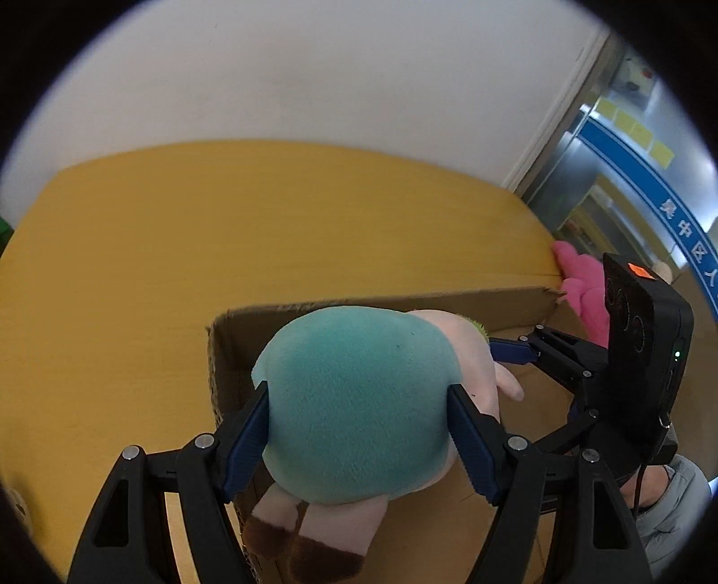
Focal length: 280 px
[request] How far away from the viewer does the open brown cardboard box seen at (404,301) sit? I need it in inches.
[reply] ~8.2 in
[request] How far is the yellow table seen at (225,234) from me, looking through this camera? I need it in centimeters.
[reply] ~28.7 cm
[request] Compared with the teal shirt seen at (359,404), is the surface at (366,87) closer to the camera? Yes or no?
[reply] No
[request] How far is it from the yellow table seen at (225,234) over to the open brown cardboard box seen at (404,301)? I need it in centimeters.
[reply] ~22.3 cm
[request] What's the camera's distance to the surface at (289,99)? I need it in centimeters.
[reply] ~44.9 cm
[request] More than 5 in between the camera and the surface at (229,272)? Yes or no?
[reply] Yes
